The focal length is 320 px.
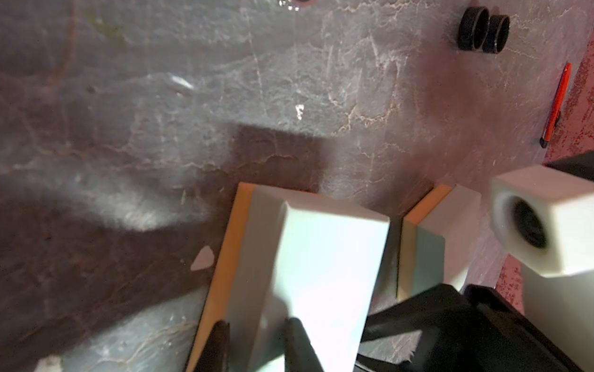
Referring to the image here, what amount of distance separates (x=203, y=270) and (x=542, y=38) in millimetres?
373

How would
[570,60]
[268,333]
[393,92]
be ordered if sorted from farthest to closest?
[570,60]
[393,92]
[268,333]

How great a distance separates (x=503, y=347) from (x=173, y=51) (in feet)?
0.583

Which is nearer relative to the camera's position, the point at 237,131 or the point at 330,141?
the point at 237,131

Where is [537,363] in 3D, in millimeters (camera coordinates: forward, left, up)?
(150, -96, -67)

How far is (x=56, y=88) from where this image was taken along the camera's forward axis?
6.0 cm

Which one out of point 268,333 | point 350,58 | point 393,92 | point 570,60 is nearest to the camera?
point 268,333

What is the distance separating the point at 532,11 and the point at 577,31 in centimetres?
21.4

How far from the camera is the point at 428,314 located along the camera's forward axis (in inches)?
6.97

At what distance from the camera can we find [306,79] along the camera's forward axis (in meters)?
0.114

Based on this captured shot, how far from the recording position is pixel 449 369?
0.611 ft

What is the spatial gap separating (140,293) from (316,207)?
2.28 inches

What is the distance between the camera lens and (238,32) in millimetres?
87

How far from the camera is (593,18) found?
467mm

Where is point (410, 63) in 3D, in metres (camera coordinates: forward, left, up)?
(0.163, -0.056, 0.058)

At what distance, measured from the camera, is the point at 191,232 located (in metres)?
0.099

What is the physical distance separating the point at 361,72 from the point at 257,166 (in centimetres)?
6.2

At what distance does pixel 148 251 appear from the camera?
0.091 metres

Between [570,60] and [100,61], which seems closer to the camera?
[100,61]

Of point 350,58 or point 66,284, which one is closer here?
point 66,284

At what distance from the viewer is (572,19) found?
0.382 m

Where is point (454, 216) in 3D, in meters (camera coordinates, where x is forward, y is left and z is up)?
(0.212, -0.095, -0.016)

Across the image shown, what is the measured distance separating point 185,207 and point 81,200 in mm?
29
